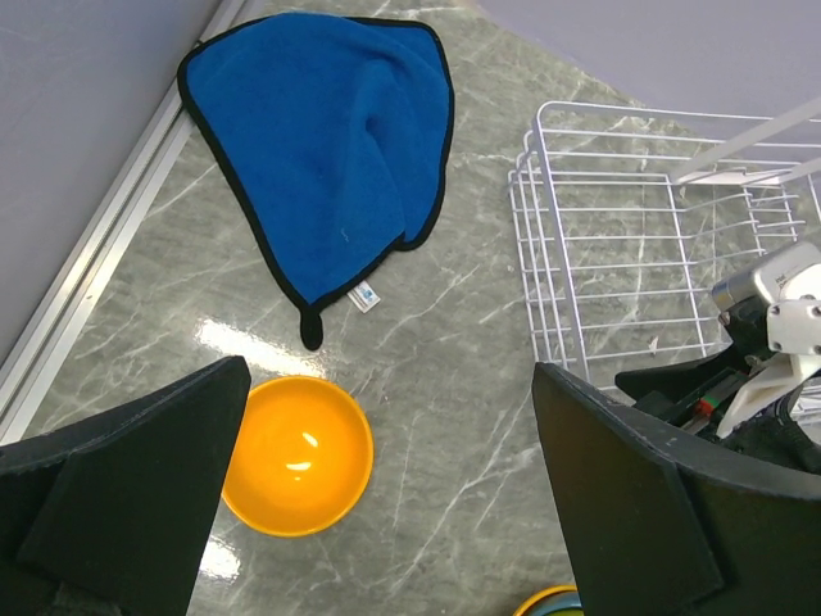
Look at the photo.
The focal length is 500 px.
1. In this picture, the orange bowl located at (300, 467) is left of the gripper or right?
left
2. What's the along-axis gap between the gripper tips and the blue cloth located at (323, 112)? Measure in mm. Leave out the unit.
369
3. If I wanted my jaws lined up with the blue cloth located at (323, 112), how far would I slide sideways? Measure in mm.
left by 80
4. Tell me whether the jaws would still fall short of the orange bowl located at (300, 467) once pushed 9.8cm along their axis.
no
